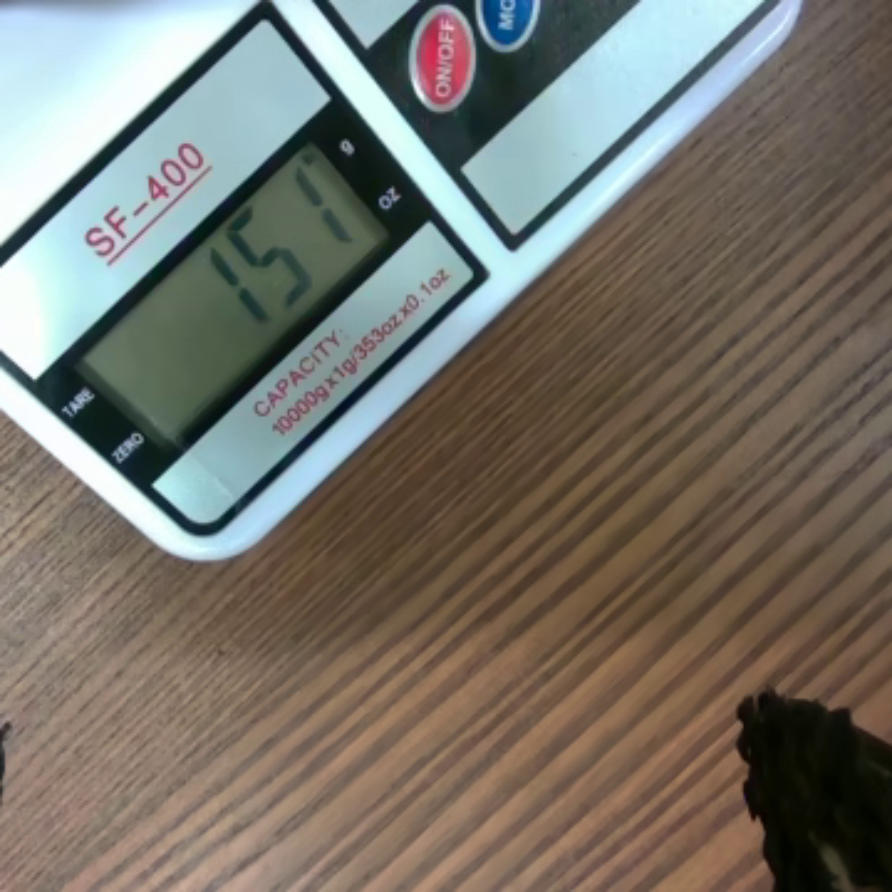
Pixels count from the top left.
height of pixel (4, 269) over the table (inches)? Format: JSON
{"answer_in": 0.9}
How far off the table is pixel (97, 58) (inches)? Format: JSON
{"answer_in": 0.9}
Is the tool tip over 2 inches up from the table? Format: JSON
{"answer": true}
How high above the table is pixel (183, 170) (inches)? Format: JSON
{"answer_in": 0.9}
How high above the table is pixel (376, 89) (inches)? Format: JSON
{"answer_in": 0.8}
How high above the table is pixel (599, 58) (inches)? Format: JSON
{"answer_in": 0.7}
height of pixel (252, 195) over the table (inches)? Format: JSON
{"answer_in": 0.8}
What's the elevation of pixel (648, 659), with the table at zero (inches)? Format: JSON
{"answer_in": 0.0}
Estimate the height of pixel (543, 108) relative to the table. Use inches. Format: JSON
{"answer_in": 0.7}
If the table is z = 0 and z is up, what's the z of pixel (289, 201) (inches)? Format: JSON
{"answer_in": 0.8}
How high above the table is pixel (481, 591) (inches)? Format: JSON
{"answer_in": 0.0}
